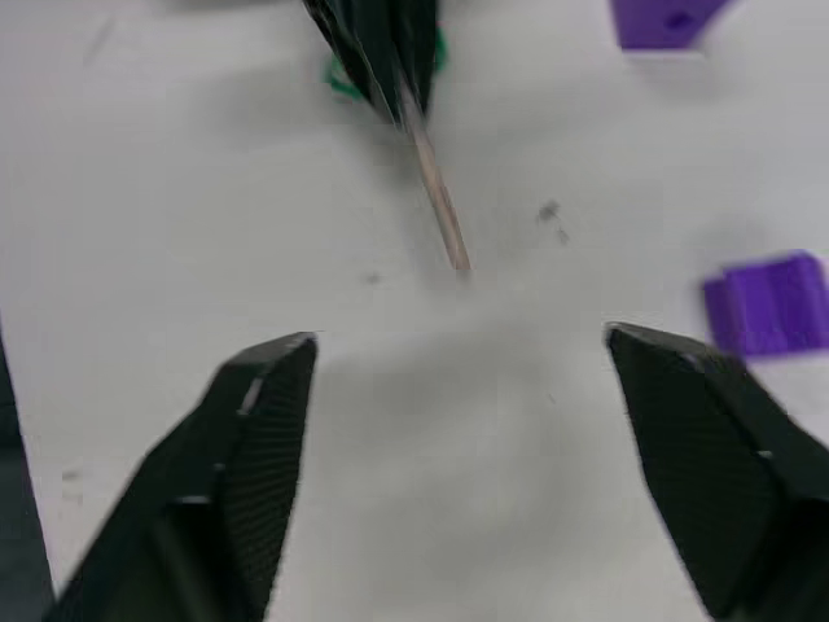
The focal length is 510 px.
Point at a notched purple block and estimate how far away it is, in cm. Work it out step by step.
Pixel: (767, 307)
Edges: (759, 265), (779, 352)
Apparent size = √((779 - 759)² + (352 - 265)²) = 89 px
Actual size ≈ 2.6 cm
Depth = focal length × actual size / apparent size = 510 × 2.6 / 89 = 14.9 cm
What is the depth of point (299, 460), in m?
0.091
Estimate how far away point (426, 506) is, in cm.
12.1
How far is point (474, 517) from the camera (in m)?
0.121
